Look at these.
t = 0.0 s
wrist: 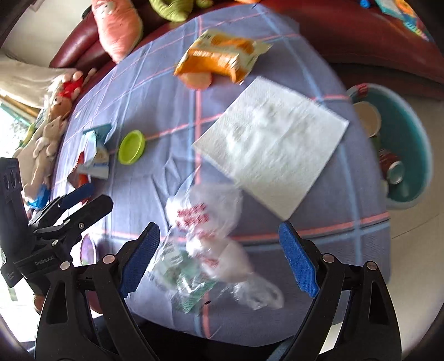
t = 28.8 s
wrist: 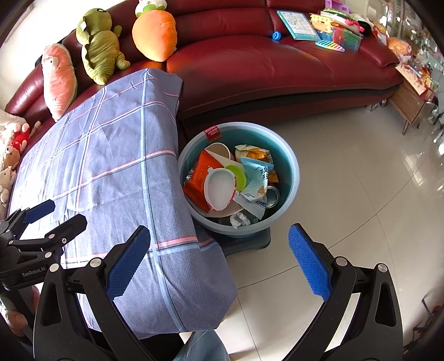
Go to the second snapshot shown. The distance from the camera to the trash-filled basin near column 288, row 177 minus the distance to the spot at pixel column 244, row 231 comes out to 67mm.
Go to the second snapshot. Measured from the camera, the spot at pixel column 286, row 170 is 329mm away.
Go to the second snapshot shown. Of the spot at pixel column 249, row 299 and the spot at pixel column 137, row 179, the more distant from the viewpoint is the spot at pixel column 249, row 299.
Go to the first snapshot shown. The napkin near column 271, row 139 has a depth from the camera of 174mm.
